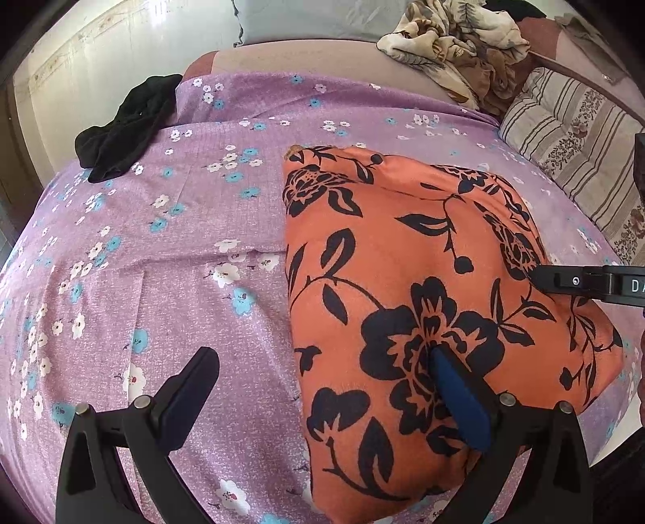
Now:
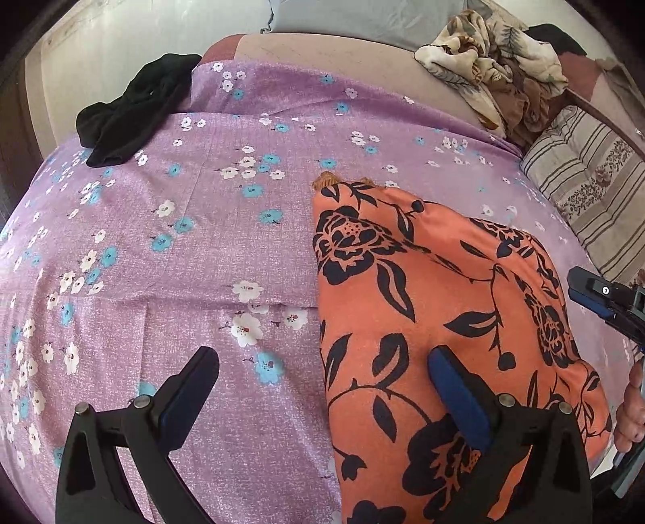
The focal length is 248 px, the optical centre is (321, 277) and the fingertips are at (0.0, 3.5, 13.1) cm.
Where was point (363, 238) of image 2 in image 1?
[320, 179]
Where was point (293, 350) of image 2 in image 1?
[266, 286]
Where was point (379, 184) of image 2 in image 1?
[340, 147]
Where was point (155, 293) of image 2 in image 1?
[150, 256]
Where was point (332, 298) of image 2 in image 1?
[294, 225]
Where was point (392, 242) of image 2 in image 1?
[345, 179]
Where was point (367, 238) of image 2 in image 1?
[323, 179]
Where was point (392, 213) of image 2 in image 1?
[351, 165]
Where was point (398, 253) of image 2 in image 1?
[349, 183]
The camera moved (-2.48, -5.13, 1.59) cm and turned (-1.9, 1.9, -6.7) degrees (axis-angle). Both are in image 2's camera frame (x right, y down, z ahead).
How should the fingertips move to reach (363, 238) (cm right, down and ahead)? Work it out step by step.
Match in image 1: (320, 179)
Lens distortion: too large to triangulate
Depth by eye ≈ 15.2 cm
Right of the camera = (x - centre x) · depth / focal length = (363 - 321) · 15.2 / 248 = 2.6 cm
Down from the camera = (y - centre y) · depth / focal length = (238 - 277) · 15.2 / 248 = -2.4 cm
Offset = (right, down, depth) - fingertips = (2.6, -2.4, 15.2) - (0.0, 3.5, 13.1) = (2.6, -5.9, 2.1) cm
If I closed now, would that point be between the fingertips? no
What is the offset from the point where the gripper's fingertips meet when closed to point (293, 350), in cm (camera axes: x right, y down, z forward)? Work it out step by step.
Match in image 1: (266, 286)
Lens distortion: small
With the camera's turn undone = (266, 286) rotated by (1.9, -1.9, 6.7) degrees = (257, 271)
Disparity in y = 271 - 350 = -79 px
Pixels from centre = 271 - 277 = -6 px
Depth = (focal length · move down - pixels from centre · move ahead) / disparity = (248 · (-5.13) - (-6) · 1.59) / (-79) = (-1272.24 - (-9.54)) / (-79) = -1262.7 / (-79) = 16.0 cm
Right of the camera ≈ -1.9 cm
Down from the camera ≈ 4.9 cm
Offset = (right, down, depth) - fingertips = (-1.9, 4.9, 16.0) - (0.0, 3.5, 13.1) = (-1.9, 1.4, 2.9) cm
If I closed now, would that point be between the fingertips? no
